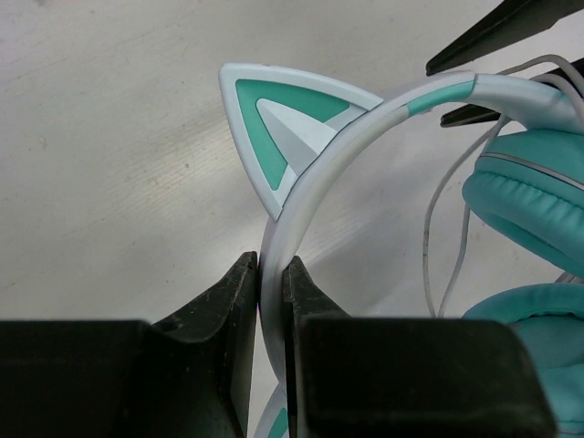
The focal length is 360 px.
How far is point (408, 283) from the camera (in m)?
0.318
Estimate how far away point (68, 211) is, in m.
0.230
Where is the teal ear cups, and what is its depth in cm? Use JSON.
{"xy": [533, 195], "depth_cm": 12.7}
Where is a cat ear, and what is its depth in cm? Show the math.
Location: (274, 123)
Edges: (223, 66), (321, 153)
Size in the image = √((321 − 223)² + (153 − 66)²) = 131 px
Actual size ≈ 4.1 cm
Distance from the camera = focal length × actual size ÷ size in the image = 360 × 4.1 ÷ 131 = 11.3 cm
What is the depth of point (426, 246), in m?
0.322
